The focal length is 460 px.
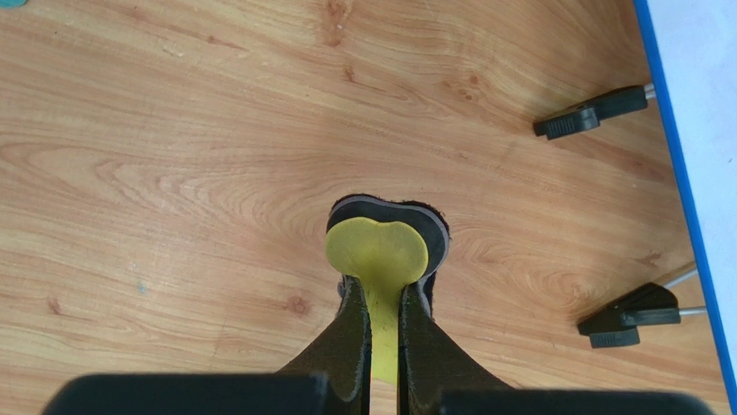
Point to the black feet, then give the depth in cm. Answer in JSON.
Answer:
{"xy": [591, 112], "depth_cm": 27.1}

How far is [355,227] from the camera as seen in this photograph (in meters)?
0.13

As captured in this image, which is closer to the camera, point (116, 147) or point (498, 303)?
point (116, 147)

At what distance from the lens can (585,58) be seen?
0.998 ft

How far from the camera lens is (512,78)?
0.969ft

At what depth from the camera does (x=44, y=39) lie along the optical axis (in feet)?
0.79

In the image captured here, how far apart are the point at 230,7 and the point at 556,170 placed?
225 mm

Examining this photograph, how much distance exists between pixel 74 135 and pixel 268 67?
10.6cm

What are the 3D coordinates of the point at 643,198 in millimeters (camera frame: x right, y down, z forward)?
(202, -6, 328)

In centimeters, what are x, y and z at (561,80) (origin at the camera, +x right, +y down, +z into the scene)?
(12.8, -8.4, 30.3)

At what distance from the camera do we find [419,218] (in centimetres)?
13.2

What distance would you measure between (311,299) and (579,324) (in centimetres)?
19.9

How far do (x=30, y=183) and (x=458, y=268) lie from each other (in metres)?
0.25

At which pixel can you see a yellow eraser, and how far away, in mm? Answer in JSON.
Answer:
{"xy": [377, 250], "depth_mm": 131}

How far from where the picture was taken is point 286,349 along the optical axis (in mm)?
287

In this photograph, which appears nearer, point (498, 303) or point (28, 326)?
point (28, 326)

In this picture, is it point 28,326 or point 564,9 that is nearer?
point 28,326

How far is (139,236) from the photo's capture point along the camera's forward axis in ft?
0.86

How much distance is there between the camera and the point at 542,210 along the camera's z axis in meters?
0.31
